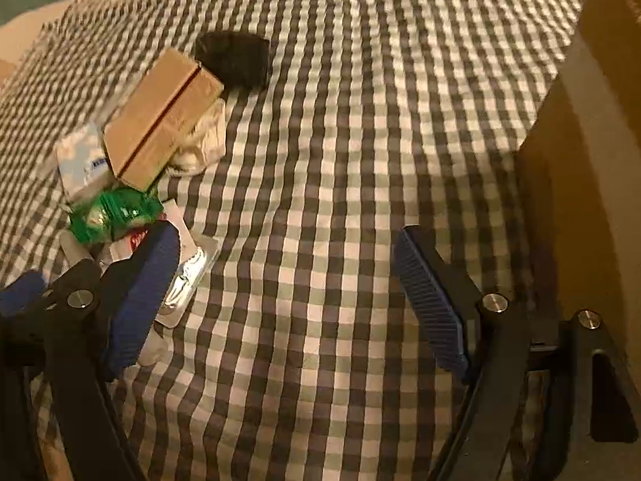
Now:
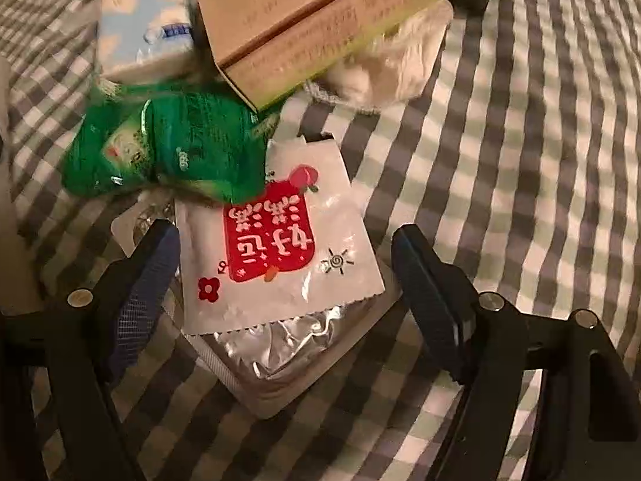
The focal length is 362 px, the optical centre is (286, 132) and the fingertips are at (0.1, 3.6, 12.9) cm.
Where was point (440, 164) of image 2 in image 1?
[240, 187]
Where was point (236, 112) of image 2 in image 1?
[136, 193]
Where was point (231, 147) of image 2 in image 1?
[142, 206]
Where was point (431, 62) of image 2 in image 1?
[223, 135]
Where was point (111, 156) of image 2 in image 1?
[93, 224]
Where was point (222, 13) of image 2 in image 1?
[115, 147]
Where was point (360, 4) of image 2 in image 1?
[167, 125]
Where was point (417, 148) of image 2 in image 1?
[226, 183]
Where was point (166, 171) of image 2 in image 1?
[119, 224]
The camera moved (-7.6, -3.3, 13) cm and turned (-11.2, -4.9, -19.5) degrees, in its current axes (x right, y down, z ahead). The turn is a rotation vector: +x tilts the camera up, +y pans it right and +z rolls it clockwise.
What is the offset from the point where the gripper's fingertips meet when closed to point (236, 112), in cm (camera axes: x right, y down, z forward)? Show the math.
Match in image 1: (136, 193)
Lens distortion: too large to triangulate
Depth by eye ~ 12.7 cm
Right of the camera = (x - centre x) * depth / focal length = (236 - 286) * 12.7 / 362 = -1.8 cm
Down from the camera = (y - centre y) * depth / focal length = (112 - 132) * 12.7 / 362 = -0.7 cm
From the fingertips = (right, down, depth) - fingertips = (-1.8, -0.7, 12.7) - (0.1, 3.6, 12.9) = (-1.9, -4.3, -0.2) cm
Between the fingers? no
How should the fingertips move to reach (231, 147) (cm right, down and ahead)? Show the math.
Match in image 1: (142, 206)
Lens distortion: too large to triangulate
Depth by eye ~ 11.8 cm
Right of the camera = (x - centre x) * depth / focal length = (231 - 286) * 11.8 / 362 = -1.8 cm
Down from the camera = (y - centre y) * depth / focal length = (147 - 132) * 11.8 / 362 = 0.5 cm
From the fingertips = (right, down, depth) - fingertips = (-1.8, 0.5, 11.8) - (0.1, 3.6, 12.9) = (-1.9, -3.1, -1.1) cm
Between the fingers? no
